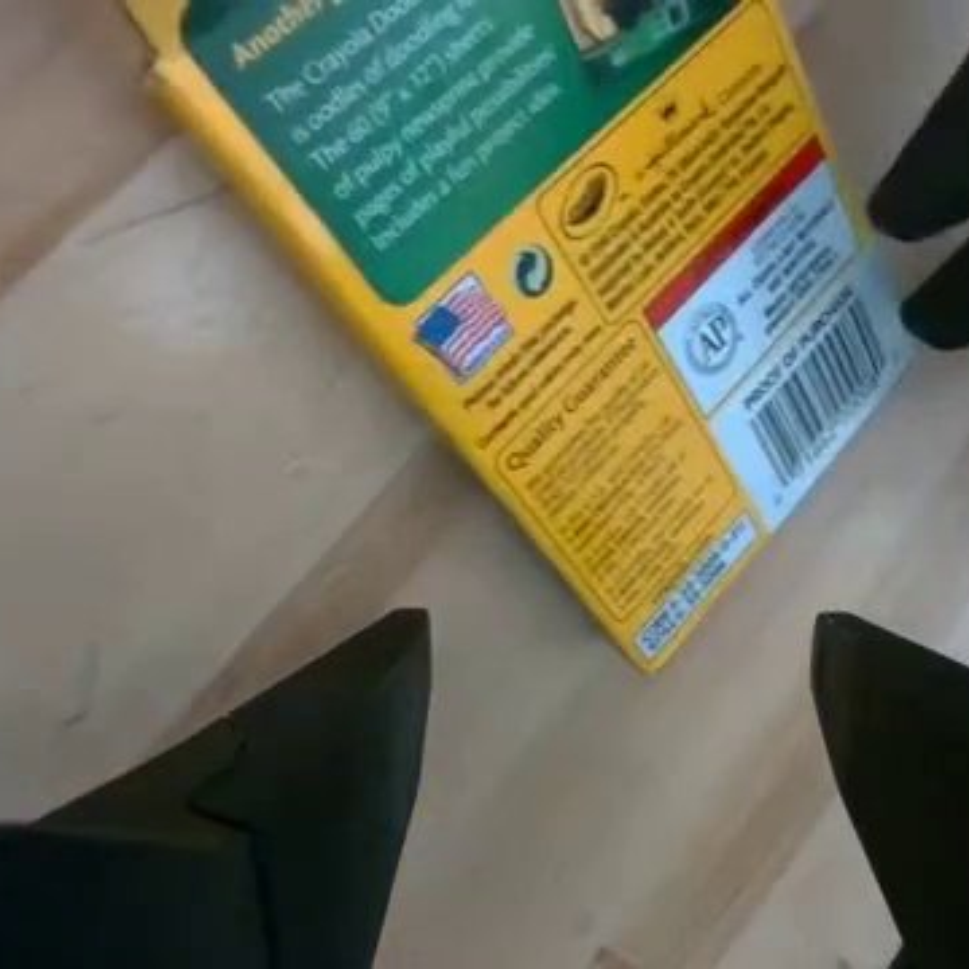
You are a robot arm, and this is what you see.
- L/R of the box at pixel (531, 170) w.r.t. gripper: left
